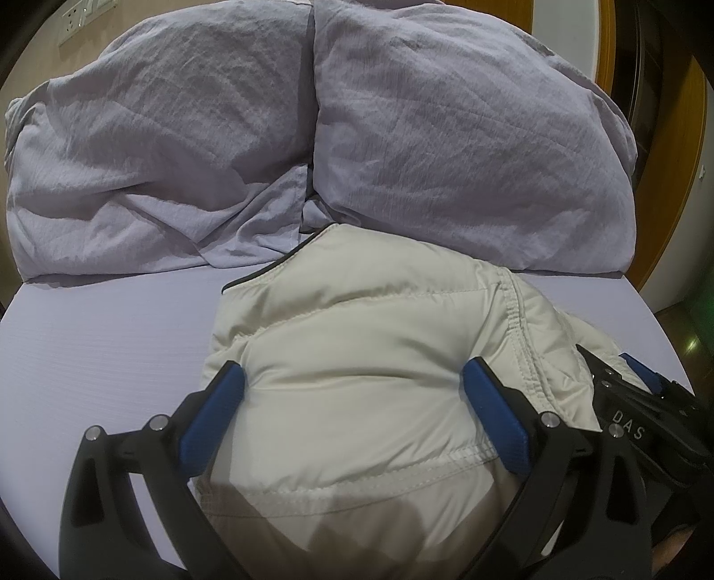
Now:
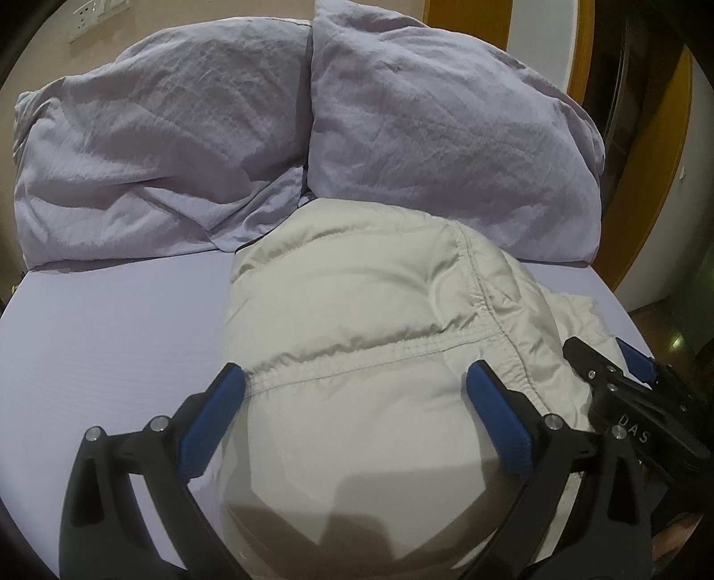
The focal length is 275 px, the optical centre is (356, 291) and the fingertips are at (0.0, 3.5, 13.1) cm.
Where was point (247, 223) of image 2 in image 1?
[242, 234]
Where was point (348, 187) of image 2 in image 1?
[361, 188]
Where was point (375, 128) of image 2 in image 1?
[393, 116]
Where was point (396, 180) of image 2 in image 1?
[420, 180]
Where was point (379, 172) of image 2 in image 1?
[399, 170]
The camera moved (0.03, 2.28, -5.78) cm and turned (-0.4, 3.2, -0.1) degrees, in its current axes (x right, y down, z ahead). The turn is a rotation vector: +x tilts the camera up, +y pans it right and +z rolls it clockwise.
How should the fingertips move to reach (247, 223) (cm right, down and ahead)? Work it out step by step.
Match in image 1: (242, 234)
Lens distortion: small
Without the rotation = (242, 234) rotated by (0.4, -3.2, 0.1) degrees = (223, 230)
Parallax in x = 223 - 247 = -24 px
Pixels from centre = 223 - 356 = -133 px
Depth = (focal length * move right - pixels from centre * move ahead) / parallax = (275 * 0.03 - (-133) * (-5.78)) / (-24) = (8.25 - 768.74) / (-24) = -760.49 / (-24) = 31.7 cm
Right of the camera ≈ -13.5 cm
Down from the camera ≈ -8.5 cm
Offset = (right, down, depth) - fingertips = (-13.5, -8.5, 31.7) - (0.0, 3.5, 13.1) = (-13.5, -12.0, 18.6) cm
Would closing now pinch that exact spot? no
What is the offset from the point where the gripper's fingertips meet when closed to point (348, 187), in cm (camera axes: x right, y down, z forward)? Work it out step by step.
Match in image 1: (361, 188)
Lens distortion: small
Without the rotation = (361, 188) rotated by (0.4, -3.2, 0.1) degrees = (346, 186)
Parallax in x = 346 - 348 = -2 px, too small to triangulate
Estimated depth ≈ 32.2 cm
Right of the camera ≈ -1.0 cm
Down from the camera ≈ -12.9 cm
Offset = (right, down, depth) - fingertips = (-1.0, -12.9, 32.2) - (0.0, 3.5, 13.1) = (-1.0, -16.4, 19.1) cm
Would closing now pinch that exact spot? no
